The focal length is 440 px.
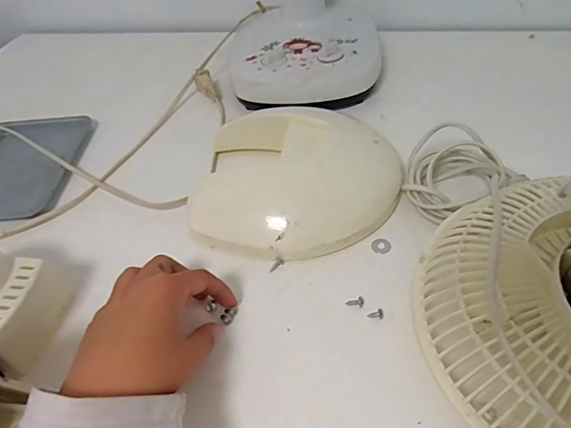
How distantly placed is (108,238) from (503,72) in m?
0.48

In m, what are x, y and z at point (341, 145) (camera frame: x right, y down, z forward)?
(0.050, -0.061, 0.394)

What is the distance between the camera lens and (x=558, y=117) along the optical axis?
0.48 m

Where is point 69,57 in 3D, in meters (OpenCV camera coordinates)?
(-0.344, -0.250, 0.713)

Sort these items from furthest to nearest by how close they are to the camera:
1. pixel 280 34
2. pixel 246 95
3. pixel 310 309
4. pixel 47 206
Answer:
1. pixel 280 34
2. pixel 246 95
3. pixel 47 206
4. pixel 310 309

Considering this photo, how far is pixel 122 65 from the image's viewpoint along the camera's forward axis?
2.191 feet

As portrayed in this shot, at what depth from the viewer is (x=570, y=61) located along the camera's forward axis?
21.17 inches

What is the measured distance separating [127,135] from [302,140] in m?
0.24

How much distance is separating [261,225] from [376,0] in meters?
0.42

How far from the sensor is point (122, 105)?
0.58 metres

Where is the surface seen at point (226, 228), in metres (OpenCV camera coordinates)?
(-0.049, 0.012, 0.375)

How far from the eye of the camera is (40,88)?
2.106 feet

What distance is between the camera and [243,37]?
1.917ft

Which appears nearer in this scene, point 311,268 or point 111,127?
point 311,268

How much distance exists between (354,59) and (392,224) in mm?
226

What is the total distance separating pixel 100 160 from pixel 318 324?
1.025 ft

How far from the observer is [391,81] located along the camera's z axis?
1.798ft

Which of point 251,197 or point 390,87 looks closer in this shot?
point 251,197

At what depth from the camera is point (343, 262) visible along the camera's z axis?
369mm

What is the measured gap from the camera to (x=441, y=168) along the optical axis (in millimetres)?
411

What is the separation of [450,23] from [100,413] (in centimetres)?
64.1

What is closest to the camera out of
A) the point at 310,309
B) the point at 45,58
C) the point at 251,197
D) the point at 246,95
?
the point at 310,309
